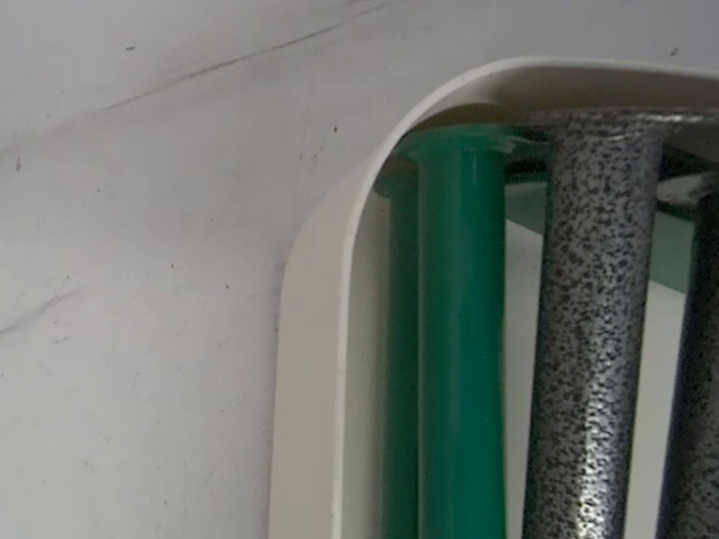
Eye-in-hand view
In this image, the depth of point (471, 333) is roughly 20.6 cm.
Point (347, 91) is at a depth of 25.3 cm.
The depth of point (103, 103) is 21.9 cm.
